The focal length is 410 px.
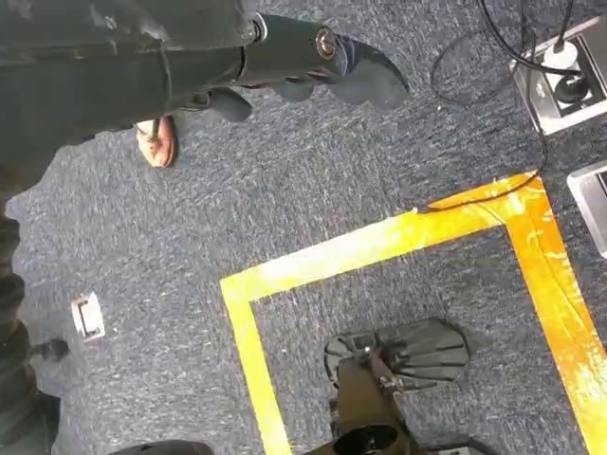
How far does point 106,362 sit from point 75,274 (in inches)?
10.35

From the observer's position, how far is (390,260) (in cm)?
65.9

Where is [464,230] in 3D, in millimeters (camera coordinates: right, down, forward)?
(239, 5, 602)

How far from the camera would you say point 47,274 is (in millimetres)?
1180

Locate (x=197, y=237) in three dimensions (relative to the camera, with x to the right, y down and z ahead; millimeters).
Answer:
(-228, 22, 882)

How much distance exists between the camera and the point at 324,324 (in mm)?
716

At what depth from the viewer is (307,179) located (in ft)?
2.442

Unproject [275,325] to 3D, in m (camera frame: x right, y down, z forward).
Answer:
(-0.053, 0.186, 0.769)

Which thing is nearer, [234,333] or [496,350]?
[496,350]

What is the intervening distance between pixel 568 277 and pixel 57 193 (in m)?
1.256

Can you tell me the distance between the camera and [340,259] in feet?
2.312

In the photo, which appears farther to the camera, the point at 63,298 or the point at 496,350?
the point at 63,298

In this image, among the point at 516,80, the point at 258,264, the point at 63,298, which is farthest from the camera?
the point at 63,298

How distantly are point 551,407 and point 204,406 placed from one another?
25.34 inches

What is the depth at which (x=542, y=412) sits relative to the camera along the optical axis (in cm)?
54.1

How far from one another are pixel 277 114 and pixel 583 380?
0.648 m

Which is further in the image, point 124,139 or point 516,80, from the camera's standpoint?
point 124,139

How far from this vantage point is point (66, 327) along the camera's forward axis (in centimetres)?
111.9

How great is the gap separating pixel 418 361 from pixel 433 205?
24.3 centimetres

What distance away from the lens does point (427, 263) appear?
628 millimetres

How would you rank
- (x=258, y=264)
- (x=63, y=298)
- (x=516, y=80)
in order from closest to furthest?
(x=516, y=80)
(x=258, y=264)
(x=63, y=298)

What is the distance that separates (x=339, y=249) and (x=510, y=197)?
0.281m

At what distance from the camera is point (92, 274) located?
107.0cm
